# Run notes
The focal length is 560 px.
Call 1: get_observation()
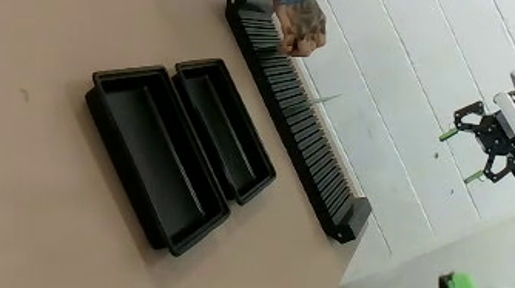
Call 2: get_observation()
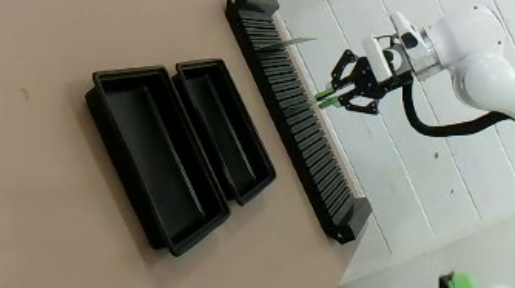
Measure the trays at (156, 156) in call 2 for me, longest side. close to 192 mm
